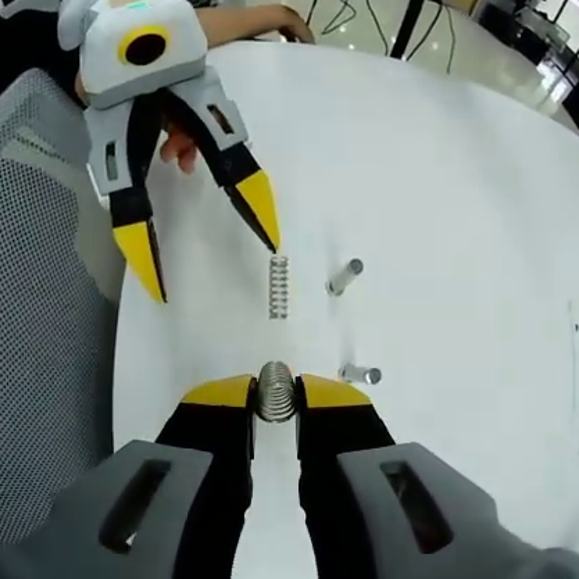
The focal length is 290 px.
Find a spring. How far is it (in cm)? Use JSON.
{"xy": [277, 261], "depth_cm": 25.4}
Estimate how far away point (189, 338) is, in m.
0.231
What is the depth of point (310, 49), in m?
0.402
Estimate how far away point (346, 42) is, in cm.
91.9
